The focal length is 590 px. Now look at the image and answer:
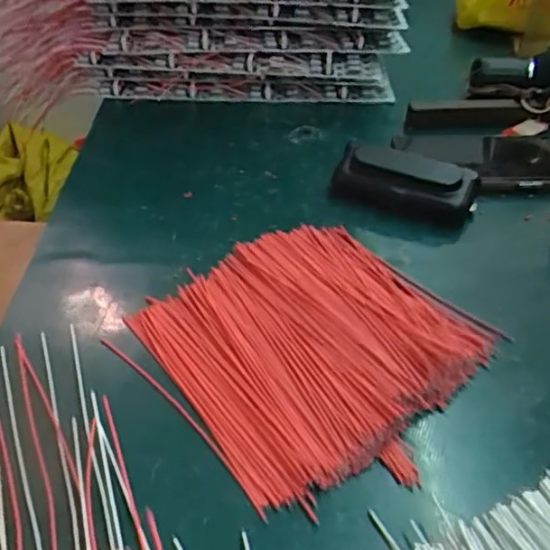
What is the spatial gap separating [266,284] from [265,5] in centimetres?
31.8

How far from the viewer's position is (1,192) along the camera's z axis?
1385mm

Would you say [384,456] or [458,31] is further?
[458,31]

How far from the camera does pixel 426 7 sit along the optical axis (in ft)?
3.44

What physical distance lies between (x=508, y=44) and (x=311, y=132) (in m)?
0.28

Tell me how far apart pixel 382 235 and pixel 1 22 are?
483mm

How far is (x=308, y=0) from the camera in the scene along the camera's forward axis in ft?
1.77

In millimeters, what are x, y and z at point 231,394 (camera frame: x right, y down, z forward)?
(-23, 63, 311)

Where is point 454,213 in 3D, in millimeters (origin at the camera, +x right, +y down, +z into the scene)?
(131, -45, 432)

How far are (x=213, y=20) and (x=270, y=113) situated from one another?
0.10 metres

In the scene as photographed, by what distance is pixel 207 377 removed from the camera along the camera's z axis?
1.053 feet

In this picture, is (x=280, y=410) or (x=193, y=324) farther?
(x=193, y=324)

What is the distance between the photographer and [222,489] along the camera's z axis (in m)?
0.28

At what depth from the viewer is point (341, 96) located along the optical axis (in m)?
0.59

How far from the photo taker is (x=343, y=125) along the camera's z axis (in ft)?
1.83

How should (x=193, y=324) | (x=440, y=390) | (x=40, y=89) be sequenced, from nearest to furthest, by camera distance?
(x=440, y=390)
(x=193, y=324)
(x=40, y=89)

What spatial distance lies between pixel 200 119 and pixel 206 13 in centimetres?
9.5

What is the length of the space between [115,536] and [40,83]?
0.53 metres

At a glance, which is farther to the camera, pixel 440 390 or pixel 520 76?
pixel 520 76

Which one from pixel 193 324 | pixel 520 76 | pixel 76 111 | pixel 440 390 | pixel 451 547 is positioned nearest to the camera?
pixel 451 547

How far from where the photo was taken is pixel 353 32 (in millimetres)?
567

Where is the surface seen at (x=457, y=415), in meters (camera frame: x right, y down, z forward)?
(0.098, 0.076, 0.318)

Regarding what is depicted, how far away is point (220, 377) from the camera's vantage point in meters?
0.32
